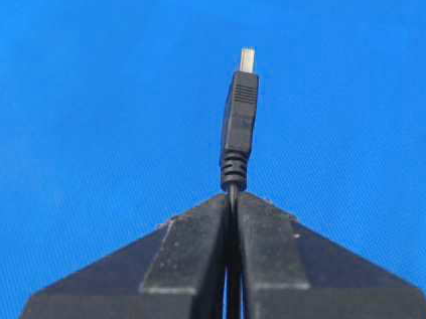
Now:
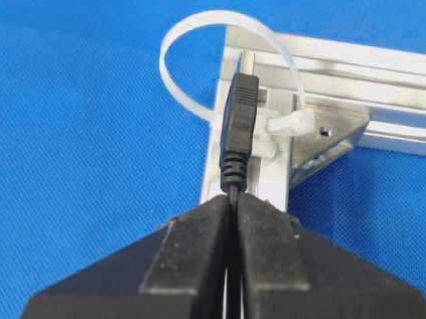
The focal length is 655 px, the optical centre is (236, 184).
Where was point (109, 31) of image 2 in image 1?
out of view
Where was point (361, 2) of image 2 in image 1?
out of view
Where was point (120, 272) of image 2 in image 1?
on the gripper
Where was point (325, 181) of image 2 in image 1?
out of view
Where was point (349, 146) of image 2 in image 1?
out of view
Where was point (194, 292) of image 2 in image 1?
on the gripper
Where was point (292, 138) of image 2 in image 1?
out of view
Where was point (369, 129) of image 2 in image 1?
out of view
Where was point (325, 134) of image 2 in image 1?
out of view
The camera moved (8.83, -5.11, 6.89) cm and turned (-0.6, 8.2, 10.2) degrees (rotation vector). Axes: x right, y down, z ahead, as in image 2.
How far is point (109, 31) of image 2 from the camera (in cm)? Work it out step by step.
Same point in image 1: out of view, so can't triangulate
Depth ≈ 28.1 cm
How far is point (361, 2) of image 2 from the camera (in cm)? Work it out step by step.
Same point in image 1: out of view, so can't triangulate
Depth ≈ 30.4 cm
